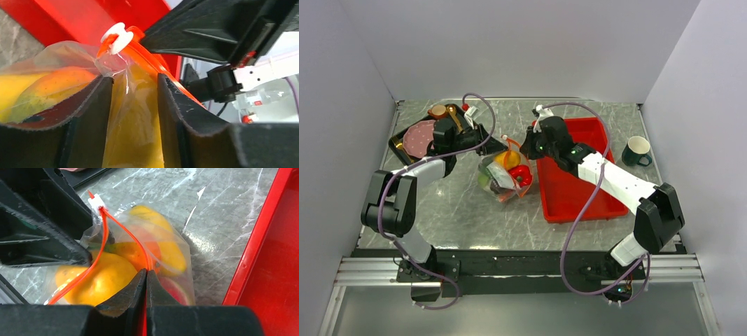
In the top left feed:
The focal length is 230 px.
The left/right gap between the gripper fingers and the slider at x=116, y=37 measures 13 millimeters left.
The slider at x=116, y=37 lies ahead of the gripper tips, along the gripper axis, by 25 millimeters.
